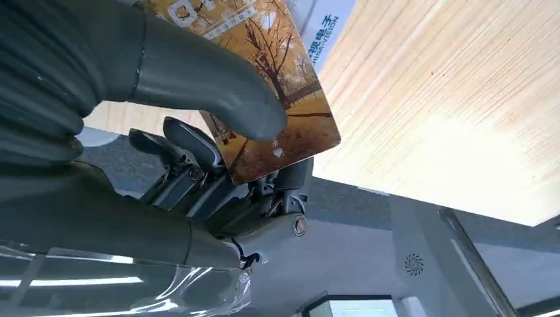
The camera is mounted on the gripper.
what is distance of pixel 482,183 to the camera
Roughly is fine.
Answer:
It's roughly 30 cm from the lens.
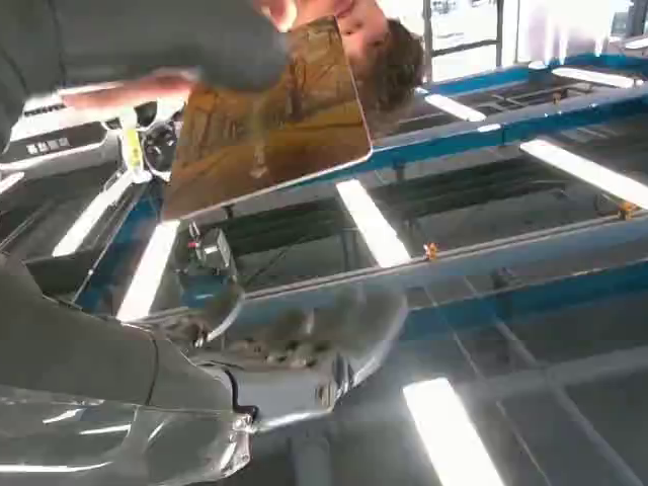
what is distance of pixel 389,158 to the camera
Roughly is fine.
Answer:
It's roughly 458 cm from the lens.
